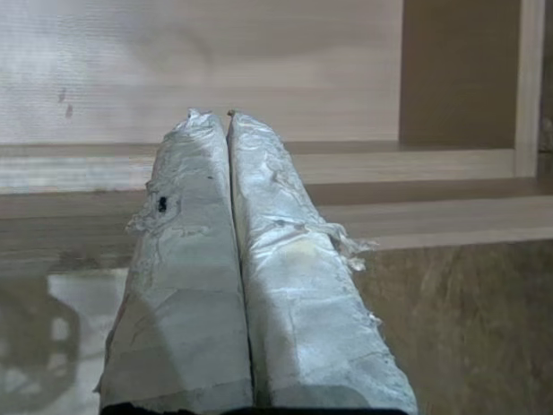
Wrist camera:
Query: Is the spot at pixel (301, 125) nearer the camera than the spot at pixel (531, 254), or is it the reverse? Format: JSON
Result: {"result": "spot at pixel (301, 125)"}
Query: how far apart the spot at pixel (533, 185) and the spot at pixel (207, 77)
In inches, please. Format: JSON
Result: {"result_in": 9}
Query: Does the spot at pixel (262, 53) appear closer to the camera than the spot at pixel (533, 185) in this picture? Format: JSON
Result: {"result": false}
